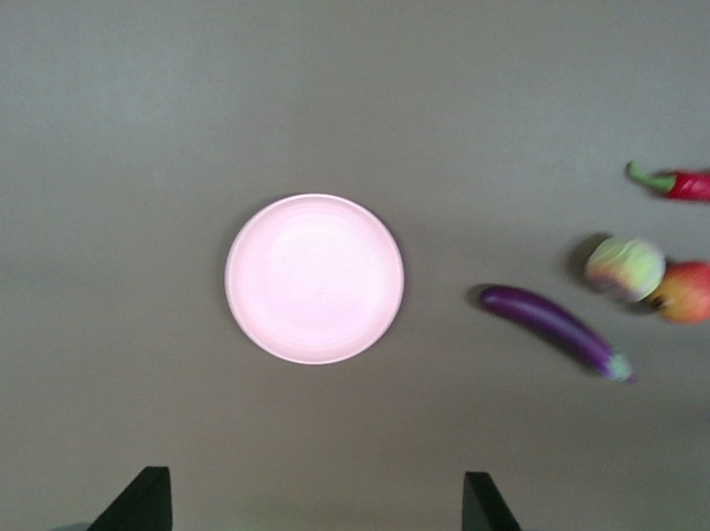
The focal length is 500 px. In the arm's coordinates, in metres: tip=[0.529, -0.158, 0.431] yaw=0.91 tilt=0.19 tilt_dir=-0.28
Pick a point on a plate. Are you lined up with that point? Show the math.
Plate: at (315, 277)
Where the gripper would land: (312, 270)
Offset right in the picture ≈ 0.003 m
Offset up in the picture ≈ -0.008 m
Picture right, in the arm's axes = (cos(yaw), sin(yaw)) = (cos(0.91), sin(0.91)) = (0.614, 0.790)
Picture up, in the arm's axes = (-sin(yaw), cos(yaw)) = (-0.790, 0.614)
Move = offset right · picture right + offset up · picture up = 0.003 · (0.614, 0.790) + (-0.008) · (-0.790, 0.614) = (0.008, -0.003) m
New position = tip + move = (0.529, -0.158) + (0.008, -0.003) = (0.537, -0.161) m
Distance to move = √(0.008² + (-0.003)²) = 0.009 m
Lined up (within 0.02 m)? 0.009 < 0.02, so yes
